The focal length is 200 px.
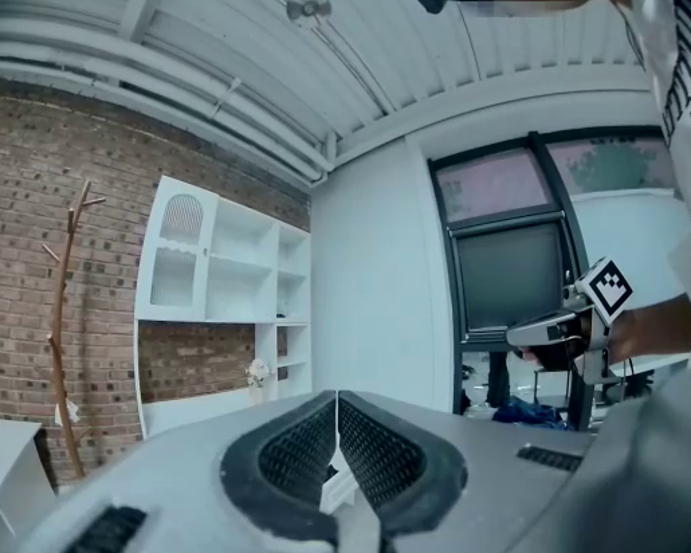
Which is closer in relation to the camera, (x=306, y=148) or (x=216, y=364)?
(x=216, y=364)

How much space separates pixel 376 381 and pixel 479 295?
0.961 m

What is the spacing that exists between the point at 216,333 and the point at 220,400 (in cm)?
40.6

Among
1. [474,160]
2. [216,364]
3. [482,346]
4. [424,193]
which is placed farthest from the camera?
[474,160]

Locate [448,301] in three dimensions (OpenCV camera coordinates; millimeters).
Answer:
(644, 147, 1188)

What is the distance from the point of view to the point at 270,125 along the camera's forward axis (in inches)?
44.86

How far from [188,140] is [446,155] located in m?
2.033

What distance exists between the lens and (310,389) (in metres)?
1.238

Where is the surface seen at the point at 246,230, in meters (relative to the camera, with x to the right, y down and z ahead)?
(-0.671, -0.325, 1.283)

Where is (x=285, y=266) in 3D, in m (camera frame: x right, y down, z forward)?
(-0.464, -0.081, 1.521)

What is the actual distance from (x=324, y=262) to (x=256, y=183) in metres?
0.883

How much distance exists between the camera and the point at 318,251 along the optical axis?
1856 mm

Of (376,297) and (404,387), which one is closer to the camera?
(404,387)

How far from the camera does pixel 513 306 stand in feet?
3.892

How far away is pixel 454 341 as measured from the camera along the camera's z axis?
1.282 metres

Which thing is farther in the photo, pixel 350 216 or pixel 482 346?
pixel 350 216

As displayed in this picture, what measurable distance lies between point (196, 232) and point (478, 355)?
1.891 metres

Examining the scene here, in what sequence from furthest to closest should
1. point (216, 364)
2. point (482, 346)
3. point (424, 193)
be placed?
point (424, 193)
point (482, 346)
point (216, 364)

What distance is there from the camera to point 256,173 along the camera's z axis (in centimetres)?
153.5

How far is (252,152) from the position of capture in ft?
4.443

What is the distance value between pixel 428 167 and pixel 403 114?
494 mm

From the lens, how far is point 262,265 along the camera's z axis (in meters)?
1.107

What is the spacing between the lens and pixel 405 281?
1340 mm
